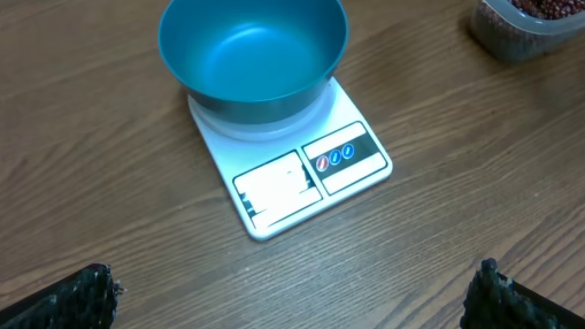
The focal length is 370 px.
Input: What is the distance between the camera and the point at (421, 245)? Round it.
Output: Maybe 13 in.
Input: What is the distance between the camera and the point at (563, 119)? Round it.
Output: Maybe 16 in.
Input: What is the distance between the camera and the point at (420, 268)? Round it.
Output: Maybe 13 in.
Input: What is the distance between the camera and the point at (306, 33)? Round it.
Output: Maybe 15 in.
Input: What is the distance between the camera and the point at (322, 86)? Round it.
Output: Maybe 13 in.
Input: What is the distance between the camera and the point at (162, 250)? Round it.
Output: Maybe 13 in.
